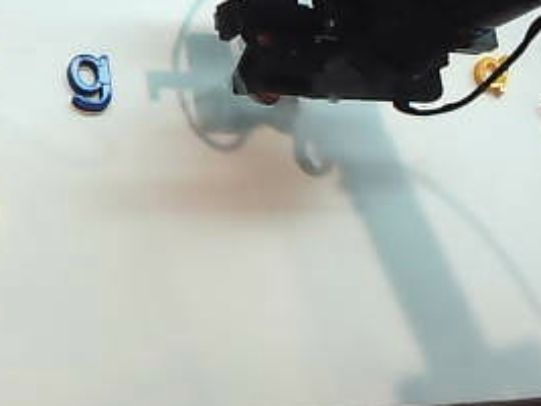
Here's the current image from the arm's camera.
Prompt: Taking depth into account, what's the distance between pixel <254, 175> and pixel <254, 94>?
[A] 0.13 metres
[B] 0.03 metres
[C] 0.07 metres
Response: C

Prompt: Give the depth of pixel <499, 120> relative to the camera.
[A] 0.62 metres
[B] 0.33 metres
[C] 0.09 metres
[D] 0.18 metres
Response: A

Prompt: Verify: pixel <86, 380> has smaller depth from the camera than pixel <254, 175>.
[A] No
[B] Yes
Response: B

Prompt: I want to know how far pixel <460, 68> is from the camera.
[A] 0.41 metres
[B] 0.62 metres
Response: B

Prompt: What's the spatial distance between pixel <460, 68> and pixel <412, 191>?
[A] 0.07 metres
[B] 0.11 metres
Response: B

